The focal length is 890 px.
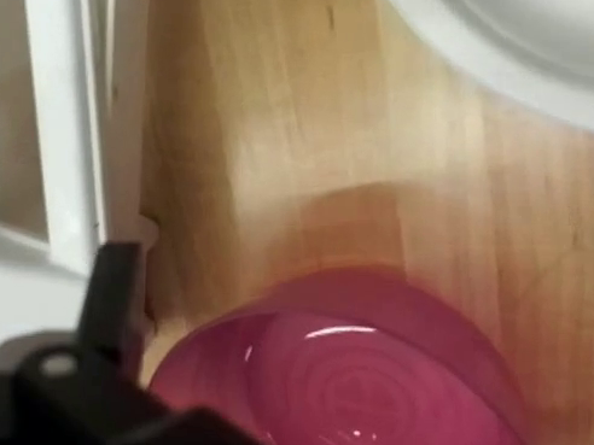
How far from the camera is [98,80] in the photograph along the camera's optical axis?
227mm

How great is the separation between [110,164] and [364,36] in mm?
79

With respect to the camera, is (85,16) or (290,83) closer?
(85,16)

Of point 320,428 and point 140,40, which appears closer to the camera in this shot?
point 140,40

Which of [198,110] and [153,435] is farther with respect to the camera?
[198,110]

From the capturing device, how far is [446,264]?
0.869 feet

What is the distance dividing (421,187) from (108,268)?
0.135 metres

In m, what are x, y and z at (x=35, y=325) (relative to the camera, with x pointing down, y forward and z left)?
(0.030, 0.252, 0.076)

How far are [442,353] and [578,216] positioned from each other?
55mm

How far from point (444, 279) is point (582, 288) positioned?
3.8 centimetres

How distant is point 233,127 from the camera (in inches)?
10.63

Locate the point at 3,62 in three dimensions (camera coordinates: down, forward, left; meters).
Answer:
(-0.046, 0.247, 0.084)

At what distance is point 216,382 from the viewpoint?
11.86 inches

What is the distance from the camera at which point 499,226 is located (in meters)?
0.254

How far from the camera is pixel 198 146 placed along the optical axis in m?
0.277

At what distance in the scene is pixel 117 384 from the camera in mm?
111

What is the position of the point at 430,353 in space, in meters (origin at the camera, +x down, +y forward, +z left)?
(0.033, 0.225, -0.033)

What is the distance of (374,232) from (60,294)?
94mm

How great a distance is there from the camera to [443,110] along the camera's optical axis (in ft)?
0.806

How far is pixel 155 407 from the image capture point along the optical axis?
0.104 metres

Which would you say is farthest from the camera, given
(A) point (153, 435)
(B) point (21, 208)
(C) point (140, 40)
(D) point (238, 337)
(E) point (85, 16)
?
(D) point (238, 337)

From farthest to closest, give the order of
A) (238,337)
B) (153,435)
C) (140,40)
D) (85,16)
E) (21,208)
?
(238,337)
(21,208)
(140,40)
(85,16)
(153,435)

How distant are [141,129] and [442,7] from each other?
0.313ft
